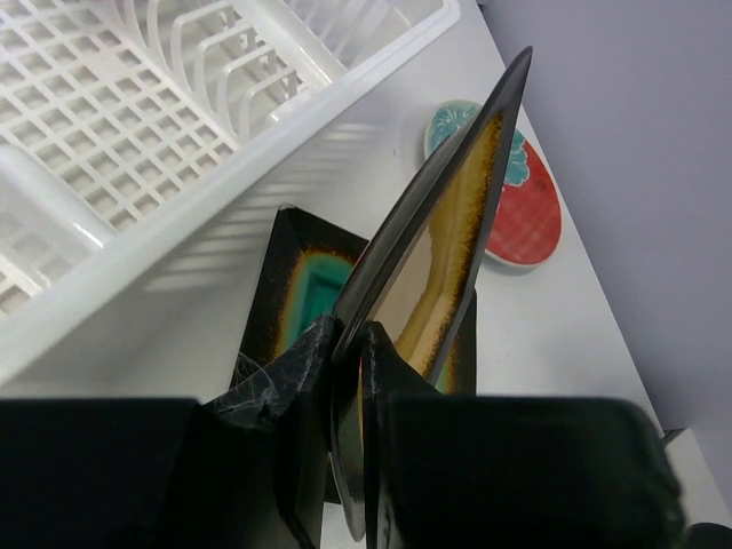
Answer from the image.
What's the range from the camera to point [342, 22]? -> Roughly 0.412 m.
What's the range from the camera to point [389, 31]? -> Roughly 0.394 m.
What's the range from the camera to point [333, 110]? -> Roughly 0.250 m.
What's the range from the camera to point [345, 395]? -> Roughly 0.121 m.
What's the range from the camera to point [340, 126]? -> Roughly 0.450 m.
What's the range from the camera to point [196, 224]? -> Roughly 0.185 m.
